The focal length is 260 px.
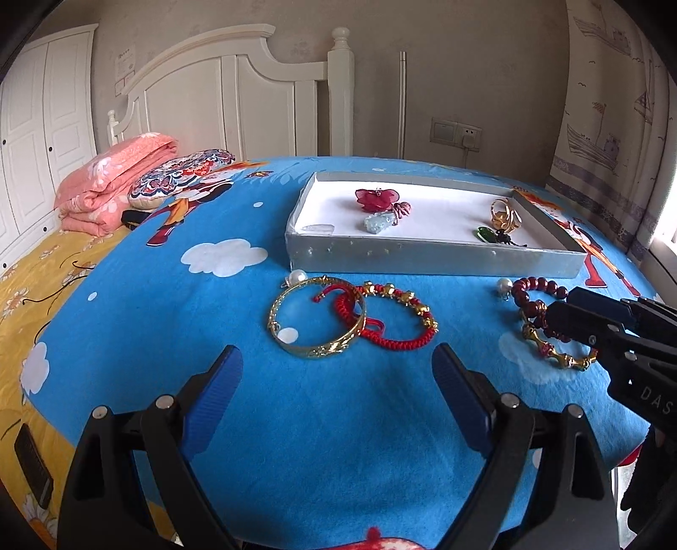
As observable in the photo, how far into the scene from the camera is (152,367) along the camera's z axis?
0.417 ft

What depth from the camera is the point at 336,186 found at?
318 millimetres

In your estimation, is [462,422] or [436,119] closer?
[462,422]

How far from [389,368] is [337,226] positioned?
0.524 ft

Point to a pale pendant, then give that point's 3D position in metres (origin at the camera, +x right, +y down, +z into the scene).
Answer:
(381,220), at (0.041, -0.055, 0.242)

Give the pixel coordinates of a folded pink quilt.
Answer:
(110, 186)

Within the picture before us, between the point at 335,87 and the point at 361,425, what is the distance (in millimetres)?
883

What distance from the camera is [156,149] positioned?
84.0 cm

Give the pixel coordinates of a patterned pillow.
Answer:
(182, 178)

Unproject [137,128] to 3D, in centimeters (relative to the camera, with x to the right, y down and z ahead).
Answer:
(-111.5, -83.4, 94.7)

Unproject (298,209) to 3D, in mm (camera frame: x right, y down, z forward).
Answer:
(-35, -62, 225)

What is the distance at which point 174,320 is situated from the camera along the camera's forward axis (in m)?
0.159

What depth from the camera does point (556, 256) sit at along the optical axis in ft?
0.572

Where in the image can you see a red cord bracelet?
(394, 343)

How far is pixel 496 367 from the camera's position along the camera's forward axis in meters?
0.128

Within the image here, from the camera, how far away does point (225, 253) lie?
22.6 centimetres

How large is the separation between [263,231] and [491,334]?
0.733ft

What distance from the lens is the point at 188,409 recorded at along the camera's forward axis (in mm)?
65

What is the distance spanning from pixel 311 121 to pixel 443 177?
57.3cm

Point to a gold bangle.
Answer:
(313, 351)

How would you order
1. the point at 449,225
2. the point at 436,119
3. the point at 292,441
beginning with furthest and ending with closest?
the point at 436,119 > the point at 449,225 > the point at 292,441

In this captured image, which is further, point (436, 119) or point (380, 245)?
point (436, 119)

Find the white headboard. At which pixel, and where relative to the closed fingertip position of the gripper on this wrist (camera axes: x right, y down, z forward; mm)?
(237,97), offset (-386, -731, 646)
